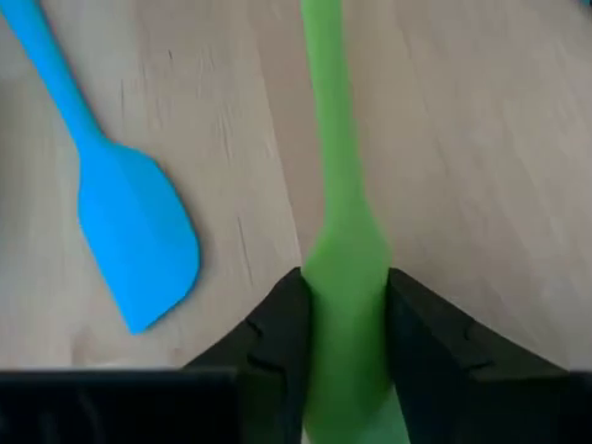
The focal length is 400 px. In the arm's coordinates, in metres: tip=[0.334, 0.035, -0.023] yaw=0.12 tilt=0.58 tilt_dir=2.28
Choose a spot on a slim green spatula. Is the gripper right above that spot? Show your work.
Slim green spatula: pixel (353, 412)
Going straight down, the gripper lands at: (350, 288)
Gap right in the picture ≈ 0.005 m
Gap up in the picture ≈ -0.027 m
Picture right, in the arm's axes = (cos(yaw), sin(yaw)) = (cos(0.12), sin(0.12)) = (0.993, 0.120)
Picture up, in the arm's axes = (-sin(yaw), cos(yaw)) = (-0.120, 0.993)
Move = gap right × picture right + gap up × picture up = 0.005 × (0.993, 0.120) + (-0.027) × (-0.120, 0.993) = (0.008, -0.026) m
Goal = tip + move = (0.334, 0.035) + (0.008, -0.026) = (0.342, 0.009) m
Distance to move = √(0.008² + (-0.026)²) = 0.027 m
Lined up (within 0.02 m)? 0.027 ≥ 0.02, so no
